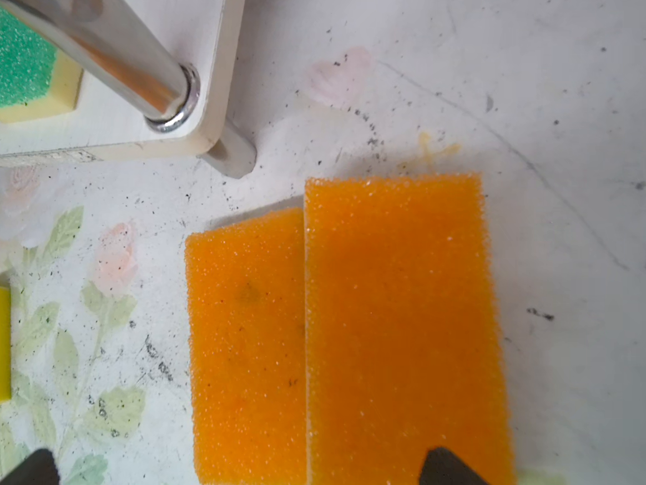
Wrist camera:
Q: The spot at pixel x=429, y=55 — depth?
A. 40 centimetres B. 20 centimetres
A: B. 20 centimetres
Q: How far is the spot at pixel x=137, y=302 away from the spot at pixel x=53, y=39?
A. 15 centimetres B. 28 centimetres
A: A. 15 centimetres
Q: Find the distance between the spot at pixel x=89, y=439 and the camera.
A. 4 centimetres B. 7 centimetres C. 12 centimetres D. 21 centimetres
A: D. 21 centimetres
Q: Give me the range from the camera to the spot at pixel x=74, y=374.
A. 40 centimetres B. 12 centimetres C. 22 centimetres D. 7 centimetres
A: C. 22 centimetres
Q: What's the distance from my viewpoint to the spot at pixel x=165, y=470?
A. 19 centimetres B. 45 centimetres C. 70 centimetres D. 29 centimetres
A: A. 19 centimetres
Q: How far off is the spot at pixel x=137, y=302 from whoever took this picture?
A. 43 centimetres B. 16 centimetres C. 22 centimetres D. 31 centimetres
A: C. 22 centimetres
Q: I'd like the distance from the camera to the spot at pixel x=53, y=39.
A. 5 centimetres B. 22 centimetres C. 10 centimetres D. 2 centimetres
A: C. 10 centimetres
